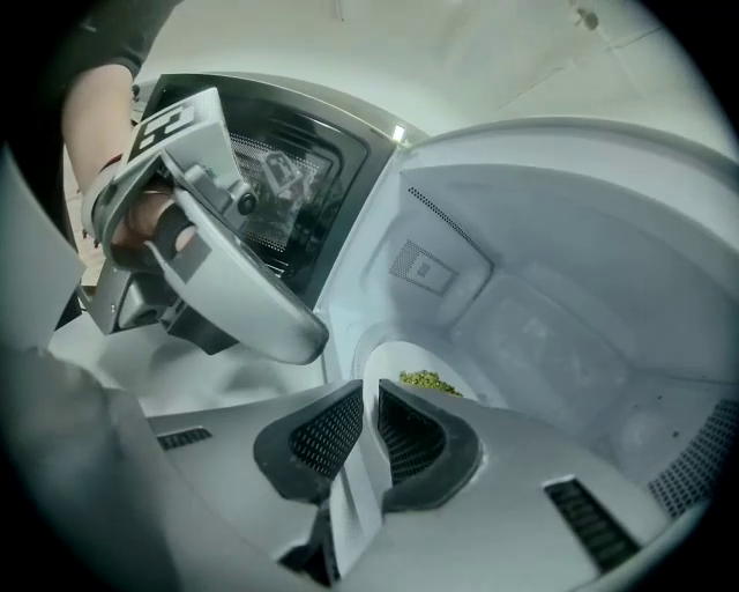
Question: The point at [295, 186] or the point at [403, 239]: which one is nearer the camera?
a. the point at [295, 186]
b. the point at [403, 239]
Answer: a

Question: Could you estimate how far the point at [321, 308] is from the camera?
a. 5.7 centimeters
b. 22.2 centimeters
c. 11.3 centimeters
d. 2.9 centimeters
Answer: b

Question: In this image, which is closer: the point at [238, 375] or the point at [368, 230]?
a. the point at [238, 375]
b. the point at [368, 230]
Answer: a

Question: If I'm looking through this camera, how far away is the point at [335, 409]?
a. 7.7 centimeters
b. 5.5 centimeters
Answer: a

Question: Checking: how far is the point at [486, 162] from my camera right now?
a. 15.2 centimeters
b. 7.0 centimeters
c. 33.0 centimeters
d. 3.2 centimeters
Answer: b

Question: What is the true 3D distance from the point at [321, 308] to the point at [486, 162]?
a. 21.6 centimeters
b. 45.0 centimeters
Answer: a

